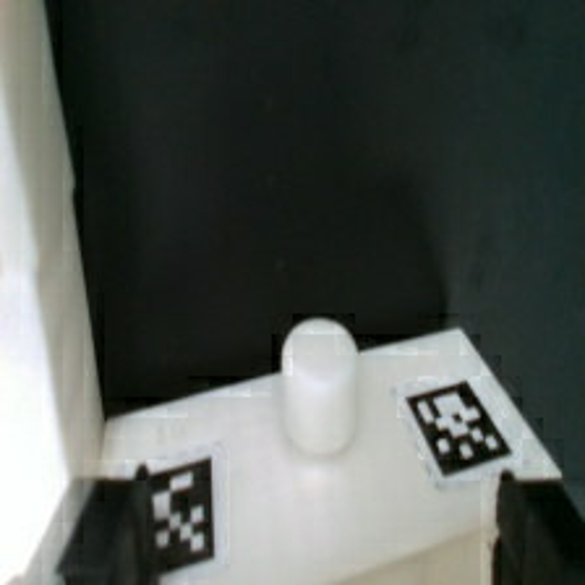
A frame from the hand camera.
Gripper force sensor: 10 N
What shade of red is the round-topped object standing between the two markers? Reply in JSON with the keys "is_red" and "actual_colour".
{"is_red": false, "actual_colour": "white"}
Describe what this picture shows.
A white, round-topped cylindrical object stands on a pale surface between two black-and-white square markers, with a dark area behind it and a white surface along the left.
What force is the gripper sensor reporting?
The gripper force sensor reports 10 N.
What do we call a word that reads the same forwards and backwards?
A palindrome
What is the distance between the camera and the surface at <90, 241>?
10.8 cm
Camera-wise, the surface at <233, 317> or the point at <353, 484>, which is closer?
the point at <353, 484>
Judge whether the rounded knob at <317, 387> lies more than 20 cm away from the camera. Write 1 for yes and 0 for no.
0
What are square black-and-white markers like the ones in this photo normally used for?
They help a camera work out where things are and which way they are facing.
